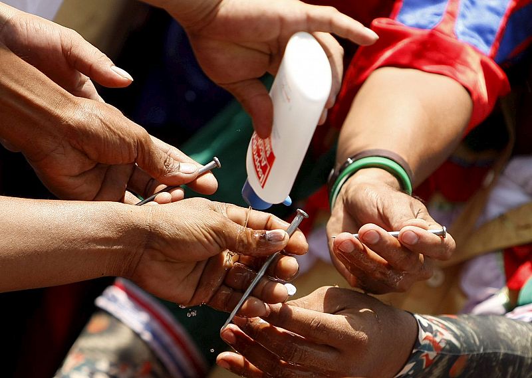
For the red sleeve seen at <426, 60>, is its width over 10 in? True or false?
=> False.
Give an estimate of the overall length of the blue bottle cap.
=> 1.8 in.
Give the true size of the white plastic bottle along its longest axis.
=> 6.1 in.
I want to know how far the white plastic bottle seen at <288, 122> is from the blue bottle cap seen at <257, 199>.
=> 3.9 in.
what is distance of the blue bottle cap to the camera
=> 35.1 in.
